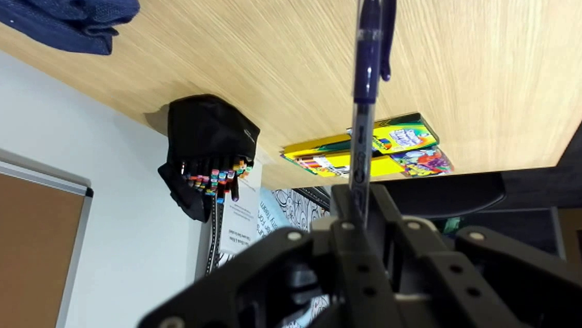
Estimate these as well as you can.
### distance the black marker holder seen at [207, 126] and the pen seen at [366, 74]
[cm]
63.0

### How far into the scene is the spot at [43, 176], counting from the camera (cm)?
70.0

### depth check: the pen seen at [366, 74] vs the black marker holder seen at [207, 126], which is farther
black marker holder

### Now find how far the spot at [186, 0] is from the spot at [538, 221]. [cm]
499.4

